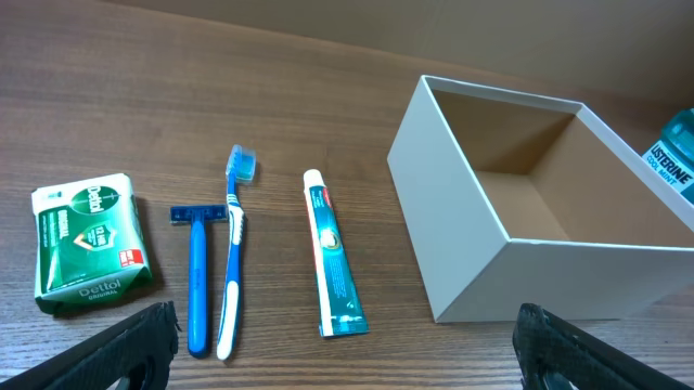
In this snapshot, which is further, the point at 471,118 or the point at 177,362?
the point at 471,118

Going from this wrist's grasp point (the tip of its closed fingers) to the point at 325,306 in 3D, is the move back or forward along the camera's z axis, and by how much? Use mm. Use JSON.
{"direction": "forward", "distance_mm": 145}

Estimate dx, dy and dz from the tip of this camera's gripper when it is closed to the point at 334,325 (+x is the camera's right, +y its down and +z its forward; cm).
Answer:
(-0.8, 5.2, 13.8)

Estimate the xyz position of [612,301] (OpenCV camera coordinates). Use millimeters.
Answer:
(204, 82, 270)

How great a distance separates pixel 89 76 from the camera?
37.1cm

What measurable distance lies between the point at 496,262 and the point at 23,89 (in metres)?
0.442

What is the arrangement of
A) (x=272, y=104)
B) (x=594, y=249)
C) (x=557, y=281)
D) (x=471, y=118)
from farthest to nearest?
(x=272, y=104) > (x=471, y=118) > (x=557, y=281) > (x=594, y=249)

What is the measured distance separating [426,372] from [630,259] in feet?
0.491

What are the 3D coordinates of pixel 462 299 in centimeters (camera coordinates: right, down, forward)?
(7.8, 7.1, 23.9)

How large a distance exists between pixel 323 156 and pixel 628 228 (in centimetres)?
28.6

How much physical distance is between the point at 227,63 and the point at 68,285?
13.41 inches

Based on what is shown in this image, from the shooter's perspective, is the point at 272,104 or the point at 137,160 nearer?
the point at 137,160

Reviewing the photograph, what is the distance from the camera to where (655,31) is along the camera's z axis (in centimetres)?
63.7

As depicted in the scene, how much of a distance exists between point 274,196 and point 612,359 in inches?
10.78

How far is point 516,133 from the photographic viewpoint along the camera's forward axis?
37.6 cm

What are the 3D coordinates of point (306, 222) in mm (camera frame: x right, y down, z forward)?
(-35, 22, 298)

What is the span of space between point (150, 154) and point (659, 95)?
0.963 m

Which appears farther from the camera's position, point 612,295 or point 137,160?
point 137,160

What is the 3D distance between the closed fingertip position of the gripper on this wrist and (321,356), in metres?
0.148

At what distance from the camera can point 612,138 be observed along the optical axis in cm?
32.6

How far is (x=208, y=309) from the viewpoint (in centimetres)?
22.8

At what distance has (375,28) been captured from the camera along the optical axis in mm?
574

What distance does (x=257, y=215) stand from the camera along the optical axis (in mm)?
292

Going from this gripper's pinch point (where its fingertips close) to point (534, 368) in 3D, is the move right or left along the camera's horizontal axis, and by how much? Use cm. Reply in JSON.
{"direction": "right", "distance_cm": 4.6}

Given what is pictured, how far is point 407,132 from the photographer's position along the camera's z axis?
341 millimetres

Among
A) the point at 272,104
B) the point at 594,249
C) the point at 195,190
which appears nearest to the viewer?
the point at 594,249

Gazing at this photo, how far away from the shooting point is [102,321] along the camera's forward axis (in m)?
0.210
